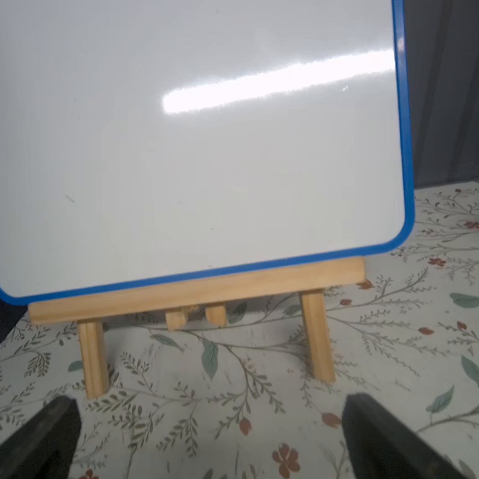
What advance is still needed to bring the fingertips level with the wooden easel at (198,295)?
89mm in the pointing direction.

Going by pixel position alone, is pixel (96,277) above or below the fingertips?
In the frame, pixel (96,277) is above the fingertips.

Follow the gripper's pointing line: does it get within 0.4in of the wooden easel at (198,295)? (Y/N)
N

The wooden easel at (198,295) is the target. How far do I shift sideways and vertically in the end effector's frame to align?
Move the gripper 6mm left and 21mm down.

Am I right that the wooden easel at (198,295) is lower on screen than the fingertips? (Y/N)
N.

